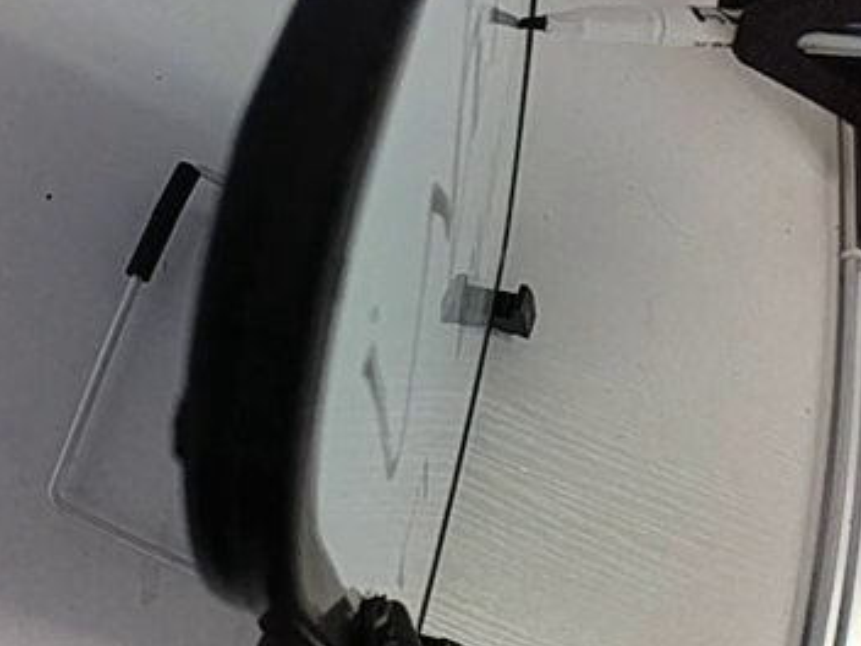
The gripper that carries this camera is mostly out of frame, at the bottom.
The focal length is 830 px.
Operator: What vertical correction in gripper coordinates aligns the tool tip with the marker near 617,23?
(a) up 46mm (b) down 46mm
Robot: (a)
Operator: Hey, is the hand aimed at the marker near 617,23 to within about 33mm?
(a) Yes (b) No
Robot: (b)
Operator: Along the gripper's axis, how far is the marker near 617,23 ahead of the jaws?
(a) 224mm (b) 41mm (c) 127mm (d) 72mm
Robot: (c)
